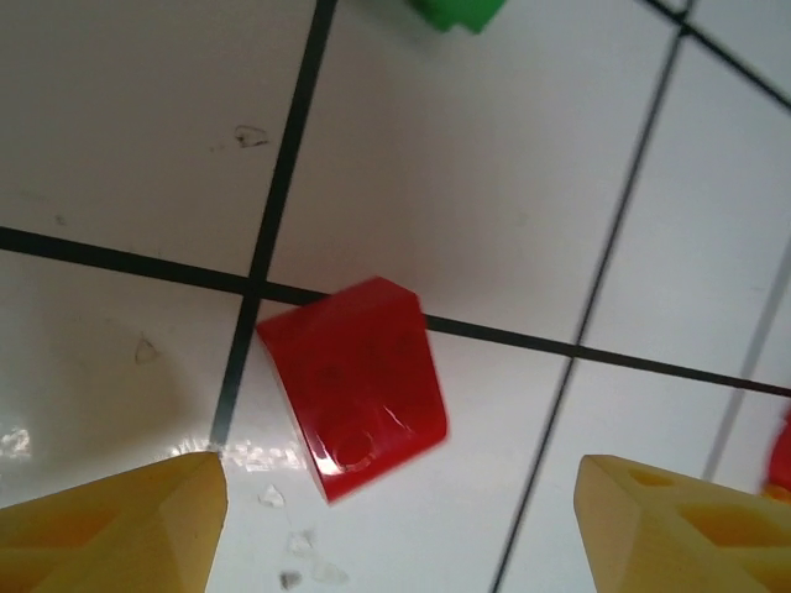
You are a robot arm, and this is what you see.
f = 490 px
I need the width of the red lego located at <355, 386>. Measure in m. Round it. 0.03 m
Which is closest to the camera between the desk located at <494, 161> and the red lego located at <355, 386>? the red lego
